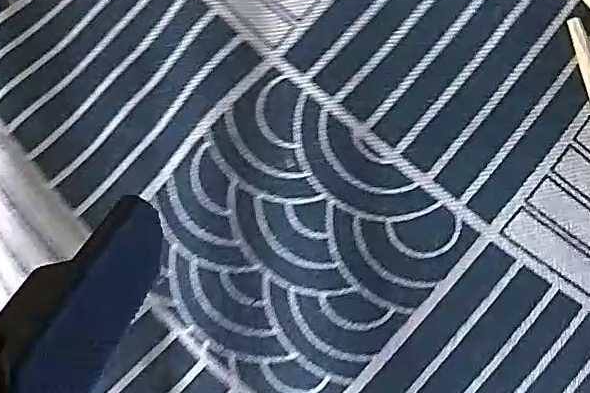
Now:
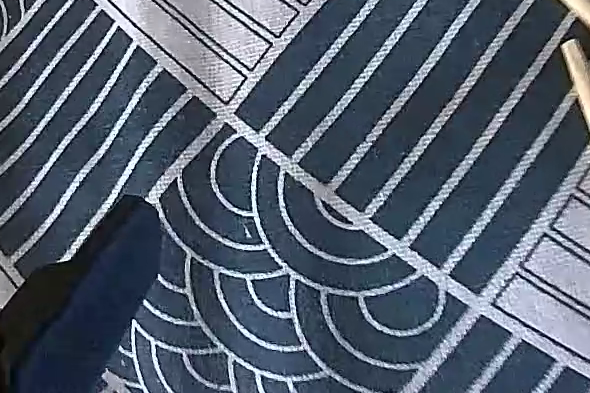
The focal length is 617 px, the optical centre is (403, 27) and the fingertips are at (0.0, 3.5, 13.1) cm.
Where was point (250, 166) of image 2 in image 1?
[294, 104]
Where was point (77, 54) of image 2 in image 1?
out of view
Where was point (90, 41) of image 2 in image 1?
out of view
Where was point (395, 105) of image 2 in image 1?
[425, 59]
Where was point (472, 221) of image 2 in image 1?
[486, 162]
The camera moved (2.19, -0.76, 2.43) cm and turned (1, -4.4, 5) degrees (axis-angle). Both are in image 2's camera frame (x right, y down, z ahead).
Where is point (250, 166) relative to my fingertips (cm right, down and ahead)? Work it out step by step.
Match in image 1: (294, 104)
Lens distortion: small
Corrected for the turn = (294, 104) rotated by (-1, 4.4, -5) degrees = (350, 121)
Parallax in x = 350 - 250 = 100 px
Pixels from centre = 350 - 403 = -53 px
Depth = (focal length * move right - pixels from centre * move ahead) / parallax = (617 * 2.19 - (-53) * 2.43) / 100 = (1351.23 - (-128.79)) / 100 = 1480.02 / 100 = 14.8 cm
Right of the camera: about -3.8 cm
Down from the camera: about 3.5 cm
Offset = (right, down, depth) - fingertips = (-3.8, 3.5, 14.8) - (0.0, 3.5, 13.1) = (-3.8, 0.0, 1.7) cm
If I closed now, would that point be between the fingertips? no
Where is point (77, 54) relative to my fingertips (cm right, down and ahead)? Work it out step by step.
Match in image 1: out of view, so can't triangulate
Estimated depth: about 15.8 cm
Right of the camera: about -9.3 cm
Down from the camera: about 0.8 cm
Offset = (right, down, depth) - fingertips = (-9.3, 0.8, 15.8) - (0.0, 3.5, 13.1) = (-9.3, -2.7, 2.7) cm
If I closed now, would that point be between the fingertips? no
